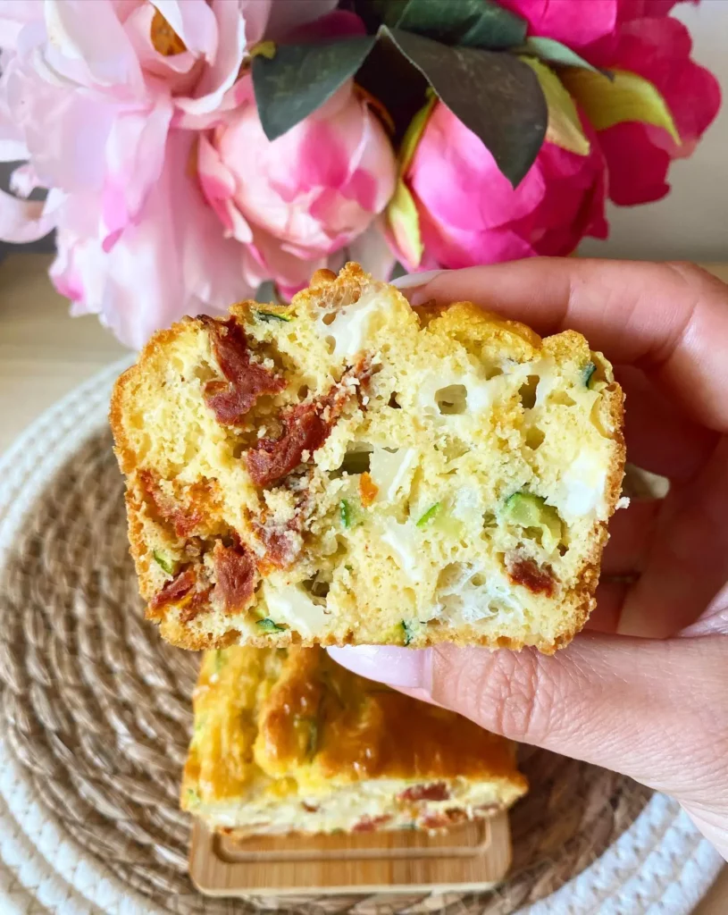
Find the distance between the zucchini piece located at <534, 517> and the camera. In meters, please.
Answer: approx. 0.210 meters
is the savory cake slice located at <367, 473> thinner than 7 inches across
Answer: yes
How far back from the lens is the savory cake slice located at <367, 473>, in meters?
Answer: approx. 0.213 meters
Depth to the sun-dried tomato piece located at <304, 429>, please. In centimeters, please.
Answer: approx. 21.0 centimeters
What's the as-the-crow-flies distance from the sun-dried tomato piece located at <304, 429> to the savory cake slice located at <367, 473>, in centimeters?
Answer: approx. 1.4 centimeters
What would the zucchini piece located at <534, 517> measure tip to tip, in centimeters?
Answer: approx. 1.2 centimeters
